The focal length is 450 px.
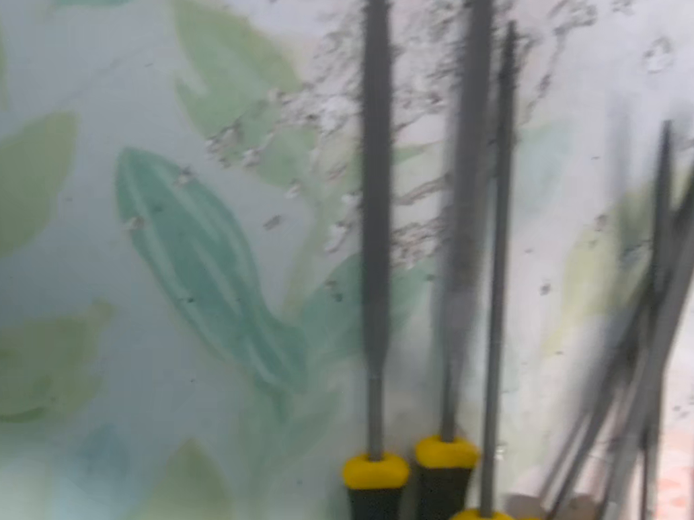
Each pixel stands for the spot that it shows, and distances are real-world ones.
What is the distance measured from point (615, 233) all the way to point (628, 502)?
0.242ft

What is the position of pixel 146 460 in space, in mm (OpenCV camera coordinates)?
(-47, 46, 118)

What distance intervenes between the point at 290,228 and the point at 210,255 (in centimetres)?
1.9

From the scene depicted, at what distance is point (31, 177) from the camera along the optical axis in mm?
117

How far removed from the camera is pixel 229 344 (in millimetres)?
116

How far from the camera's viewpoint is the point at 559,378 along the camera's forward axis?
0.369 ft

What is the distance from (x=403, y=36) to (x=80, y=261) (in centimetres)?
8.8

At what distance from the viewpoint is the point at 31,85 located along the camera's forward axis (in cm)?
11.7

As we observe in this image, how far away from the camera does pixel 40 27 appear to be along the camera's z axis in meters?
0.116

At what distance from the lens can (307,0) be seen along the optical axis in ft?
0.372

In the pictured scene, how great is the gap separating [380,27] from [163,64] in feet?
0.158

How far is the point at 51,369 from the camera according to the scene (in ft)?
0.389

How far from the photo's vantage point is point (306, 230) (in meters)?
0.115

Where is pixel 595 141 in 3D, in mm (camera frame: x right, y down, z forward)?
(64, -29, 111)

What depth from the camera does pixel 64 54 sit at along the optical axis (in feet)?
0.381

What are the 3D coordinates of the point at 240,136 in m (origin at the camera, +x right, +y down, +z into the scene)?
(-0.023, -0.026, 0.115)

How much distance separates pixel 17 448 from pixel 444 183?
0.116 meters

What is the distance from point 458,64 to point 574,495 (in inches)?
4.44
